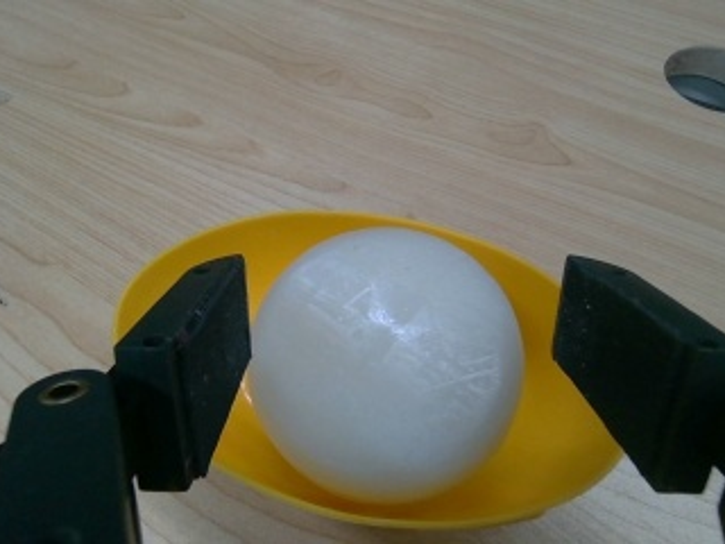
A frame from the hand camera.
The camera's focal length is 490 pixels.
Width-wise, the ball at x=384, y=379 comes in at 6.4 cm.
The actual distance between the yellow plastic duck-faced bowl at x=558, y=454 and the ball at x=384, y=379 is close to 4.4 cm.
